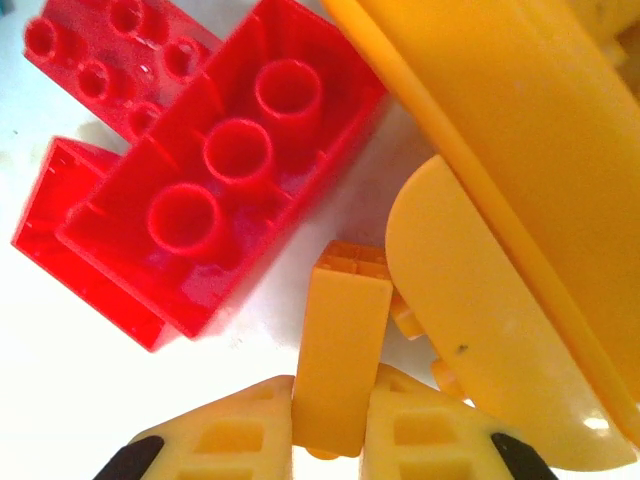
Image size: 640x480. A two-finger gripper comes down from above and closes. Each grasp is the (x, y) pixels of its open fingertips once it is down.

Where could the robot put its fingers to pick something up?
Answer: [[89, 125], [322, 307]]

